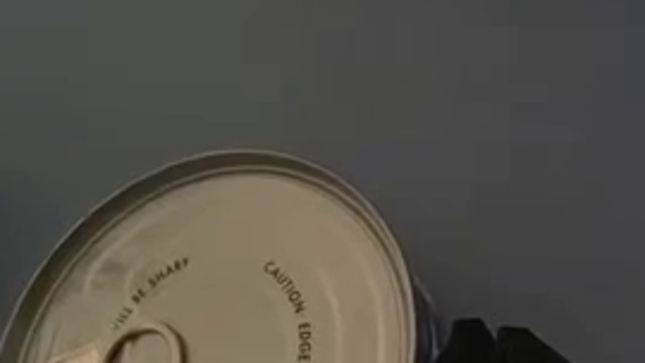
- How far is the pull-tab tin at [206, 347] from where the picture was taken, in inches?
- around 6 in
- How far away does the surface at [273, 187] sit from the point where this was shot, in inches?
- around 6 in
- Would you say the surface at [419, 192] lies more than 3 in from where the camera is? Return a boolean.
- true
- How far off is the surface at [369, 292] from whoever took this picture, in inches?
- around 6 in
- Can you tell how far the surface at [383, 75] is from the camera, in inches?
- around 8 in
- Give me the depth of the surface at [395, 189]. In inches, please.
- around 7 in
